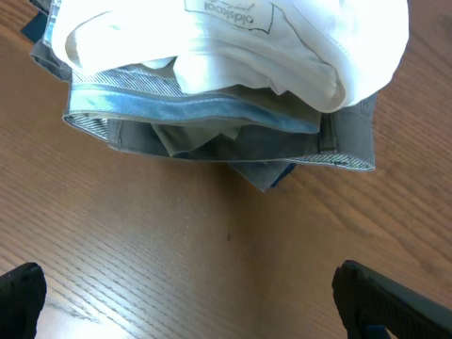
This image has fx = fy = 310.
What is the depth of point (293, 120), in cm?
20.9
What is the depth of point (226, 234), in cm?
28.7
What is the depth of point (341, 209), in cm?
29.8
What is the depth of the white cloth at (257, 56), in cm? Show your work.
Physical size ≈ 21.9 cm
Opposite edges: (56, 56), (400, 56)
Apparent size = 400 − 56 = 344 px
Distance = focal length × physical size ÷ apparent size = 310 × 21.9 ÷ 344 = 19.7 cm
